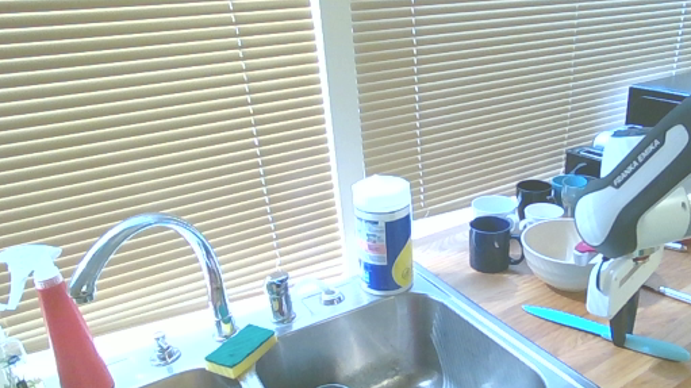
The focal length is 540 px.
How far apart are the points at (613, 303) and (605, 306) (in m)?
0.02
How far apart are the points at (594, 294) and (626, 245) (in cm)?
14.7
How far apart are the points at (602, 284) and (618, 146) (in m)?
0.19
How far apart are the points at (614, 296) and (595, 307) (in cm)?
3.0
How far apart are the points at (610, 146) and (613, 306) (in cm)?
22.4
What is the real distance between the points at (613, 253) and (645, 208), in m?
0.08
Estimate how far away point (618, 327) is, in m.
0.83
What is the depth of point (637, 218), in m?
0.60
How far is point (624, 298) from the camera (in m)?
0.79
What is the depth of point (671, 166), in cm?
53.8
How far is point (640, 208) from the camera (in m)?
0.59
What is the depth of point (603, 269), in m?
0.75
